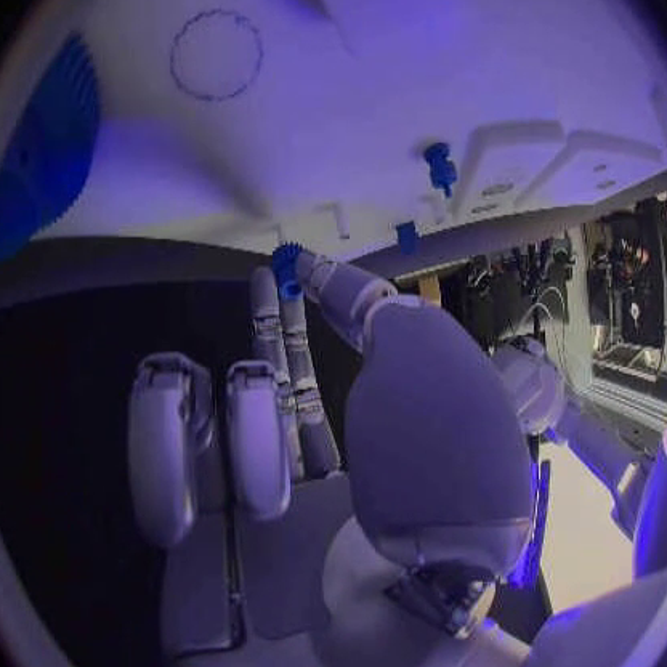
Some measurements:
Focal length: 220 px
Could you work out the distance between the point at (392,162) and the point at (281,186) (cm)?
5.6 cm.
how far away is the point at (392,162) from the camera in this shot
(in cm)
9.6 cm.
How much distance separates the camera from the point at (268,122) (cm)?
5.9 cm.
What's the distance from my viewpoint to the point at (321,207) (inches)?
5.1 in.
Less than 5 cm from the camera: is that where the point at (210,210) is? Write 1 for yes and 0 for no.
0
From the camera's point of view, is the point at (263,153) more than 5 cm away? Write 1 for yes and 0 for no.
1
